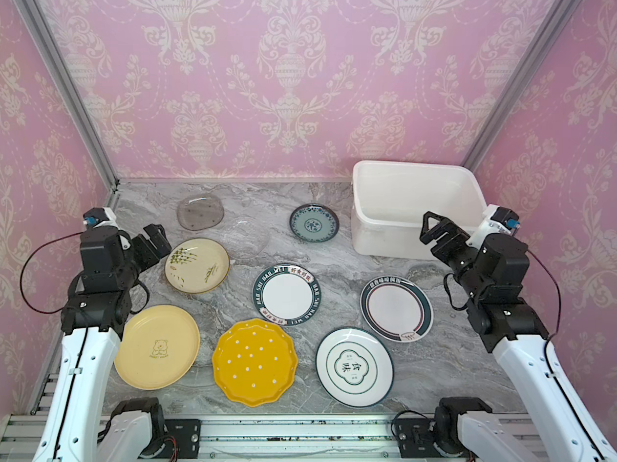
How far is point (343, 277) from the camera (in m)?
1.00
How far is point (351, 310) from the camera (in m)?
0.94
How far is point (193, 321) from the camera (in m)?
0.89
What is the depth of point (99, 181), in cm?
121.6
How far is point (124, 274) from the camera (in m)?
0.61
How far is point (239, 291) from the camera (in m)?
0.98
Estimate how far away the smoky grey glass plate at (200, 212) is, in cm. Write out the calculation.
Real span ~ 14.6 cm
Edges: (177, 212), (223, 212)
Apparent span = 223 - 177 = 46 px
Focal length ~ 360 px
Depth = focal length * real span / apparent span = 360 * 14.6 / 46 = 114.3 cm
